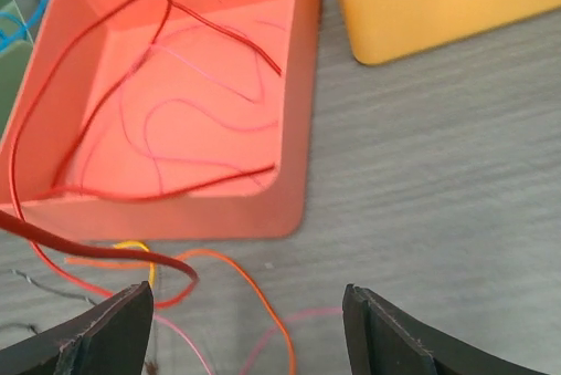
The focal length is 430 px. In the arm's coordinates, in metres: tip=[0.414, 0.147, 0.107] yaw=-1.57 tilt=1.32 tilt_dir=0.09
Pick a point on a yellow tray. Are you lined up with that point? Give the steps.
Yellow tray: at (394, 21)
Spot straight below the gripper: (304, 349)
Offset right in the picture ≈ 0.068 m
Offset up in the picture ≈ 0.169 m
Picture right, in the arm's axes = (cos(yaw), sin(yaw)) = (cos(-1.57), sin(-1.57)) = (0.001, -1.000)
Picture up, in the arm's axes = (-sin(yaw), cos(yaw)) = (1.000, 0.001)
Move = offset right × picture right + offset up × picture up = 0.068 × (0.001, -1.000) + 0.169 × (1.000, 0.001) = (0.169, -0.068) m
Goal = tip + move = (0.414, 0.147) + (0.169, -0.068) = (0.583, 0.079) m
Length of the move = √(0.169² + (-0.068)²) = 0.182 m
Lined up (within 0.02 m)? 0.182 ≥ 0.02, so no
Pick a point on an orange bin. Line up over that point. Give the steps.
Orange bin: at (205, 113)
Spot straight below the gripper: (304, 349)
Offset right in the picture ≈ -0.061 m
Offset up in the picture ≈ 0.164 m
Picture right, in the arm's axes = (cos(yaw), sin(yaw)) = (cos(-1.57), sin(-1.57)) = (0.001, -1.000)
Picture up, in the arm's axes = (-sin(yaw), cos(yaw)) = (1.000, 0.001)
Move = offset right × picture right + offset up × picture up = -0.061 × (0.001, -1.000) + 0.164 × (1.000, 0.001) = (0.164, 0.061) m
Goal = tip + move = (0.414, 0.147) + (0.164, 0.061) = (0.578, 0.208) m
Length of the move = √(0.164² + 0.061²) = 0.175 m
Lined up before the move (within 0.02 m)? 0.175 ≥ 0.02, so no
